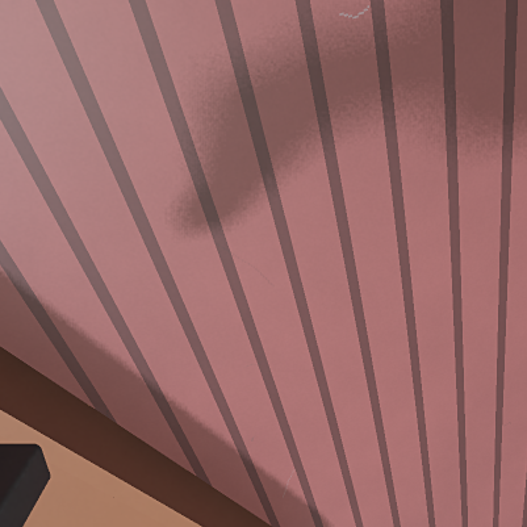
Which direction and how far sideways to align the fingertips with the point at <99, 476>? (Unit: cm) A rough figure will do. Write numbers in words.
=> Left six centimetres
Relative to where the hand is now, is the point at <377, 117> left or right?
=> Right
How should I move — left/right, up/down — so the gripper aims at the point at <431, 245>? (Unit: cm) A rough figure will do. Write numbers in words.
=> Right three centimetres; up zero centimetres
